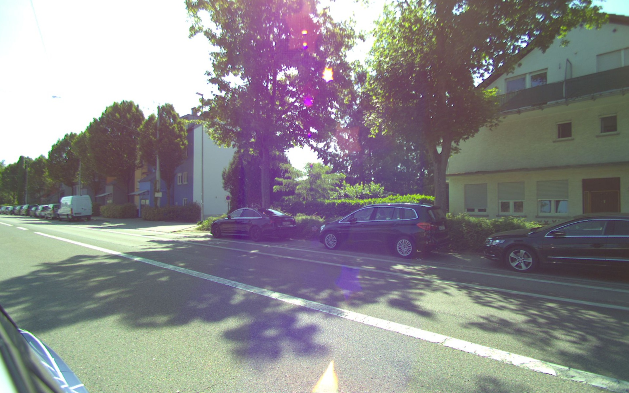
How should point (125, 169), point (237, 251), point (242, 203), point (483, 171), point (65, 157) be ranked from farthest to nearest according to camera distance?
point (65, 157) → point (125, 169) → point (242, 203) → point (483, 171) → point (237, 251)

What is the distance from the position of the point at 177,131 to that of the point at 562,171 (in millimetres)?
29895

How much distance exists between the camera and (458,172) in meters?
19.2

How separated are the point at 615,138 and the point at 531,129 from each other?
126 inches

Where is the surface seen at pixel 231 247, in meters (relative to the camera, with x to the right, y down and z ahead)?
(-2.95, 1.90, 12.30)

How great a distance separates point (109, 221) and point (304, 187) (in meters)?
23.6

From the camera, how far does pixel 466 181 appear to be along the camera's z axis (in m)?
18.9

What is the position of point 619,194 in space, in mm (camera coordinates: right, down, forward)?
(13235, -25, 13970)

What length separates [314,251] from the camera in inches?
446

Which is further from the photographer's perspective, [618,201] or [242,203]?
[242,203]

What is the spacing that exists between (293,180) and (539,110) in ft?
47.5

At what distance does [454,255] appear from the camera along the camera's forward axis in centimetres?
1033

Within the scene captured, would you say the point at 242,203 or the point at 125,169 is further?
the point at 125,169

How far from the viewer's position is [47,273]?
7.13 m

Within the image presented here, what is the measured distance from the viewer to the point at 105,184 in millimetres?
51069

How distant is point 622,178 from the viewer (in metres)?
13.9

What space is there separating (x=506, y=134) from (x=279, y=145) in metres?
12.6

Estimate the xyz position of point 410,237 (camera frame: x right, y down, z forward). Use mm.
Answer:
(3010, 1220, 9721)

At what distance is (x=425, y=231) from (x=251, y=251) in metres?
5.59

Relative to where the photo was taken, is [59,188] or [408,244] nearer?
[408,244]

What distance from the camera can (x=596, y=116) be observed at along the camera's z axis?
47.8ft

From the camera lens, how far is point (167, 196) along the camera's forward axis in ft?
117

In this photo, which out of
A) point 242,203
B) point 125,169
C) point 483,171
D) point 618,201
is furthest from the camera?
point 125,169
